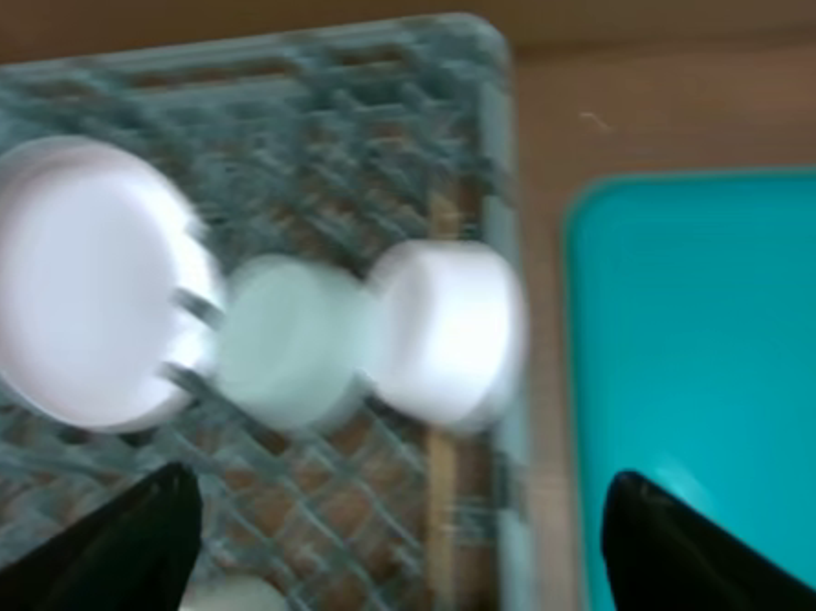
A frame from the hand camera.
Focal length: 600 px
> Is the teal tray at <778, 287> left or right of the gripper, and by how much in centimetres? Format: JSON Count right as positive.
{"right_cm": 27.4}
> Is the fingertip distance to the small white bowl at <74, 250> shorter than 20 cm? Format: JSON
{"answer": false}
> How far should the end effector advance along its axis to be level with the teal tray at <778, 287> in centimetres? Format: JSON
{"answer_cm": 31.6}
